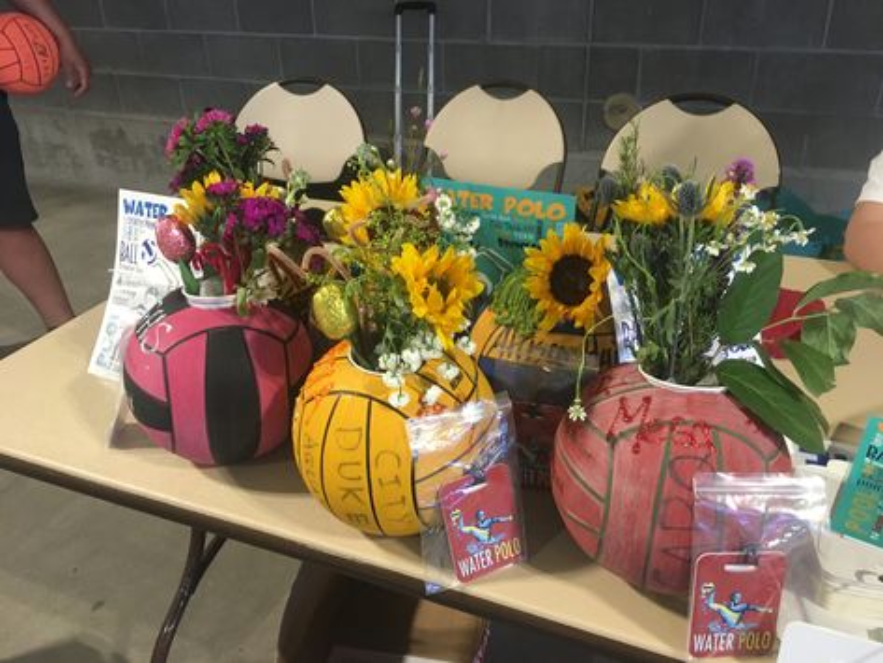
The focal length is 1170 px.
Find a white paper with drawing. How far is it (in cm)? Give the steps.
Pixel: (133, 275)
Opposite edges: (107, 378), (154, 195)
Apparent size = √((154 - 107)² + (378 - 195)²) = 189 px
Physical size ≈ 26.0 cm
Distance from the camera = focal length × physical size / apparent size = 1170 × 26.0 / 189 = 161.0 cm
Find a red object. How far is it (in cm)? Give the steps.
Pixel: (650, 471)
Opposite edges: (579, 546), (725, 394)
Apparent size = √((725 - 579)² + (546 - 394)²) = 211 px
Physical size ≈ 20.8 cm
Distance from the camera = focal length × physical size / apparent size = 1170 × 20.8 / 211 = 115.3 cm
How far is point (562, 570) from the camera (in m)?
1.262
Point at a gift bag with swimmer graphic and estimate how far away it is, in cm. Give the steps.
Pixel: (471, 495)
Opposite edges: (469, 581), (473, 402)
Apparent size = √((473 - 469)² + (581 - 402)²) = 179 px
Physical size ≈ 19.0 cm
Distance from the camera = focal length × physical size / apparent size = 1170 × 19.0 / 179 = 124.2 cm
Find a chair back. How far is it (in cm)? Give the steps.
Pixel: (700, 139)
Opposite edges: (616, 133), (775, 146)
Apparent size = √((775 - 616)² + (146 - 133)²) = 160 px
Physical size ≈ 37.2 cm
Distance from the camera = focal length × physical size / apparent size = 1170 × 37.2 / 160 = 272.0 cm
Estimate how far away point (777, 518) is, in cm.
113.4
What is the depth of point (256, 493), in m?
1.379
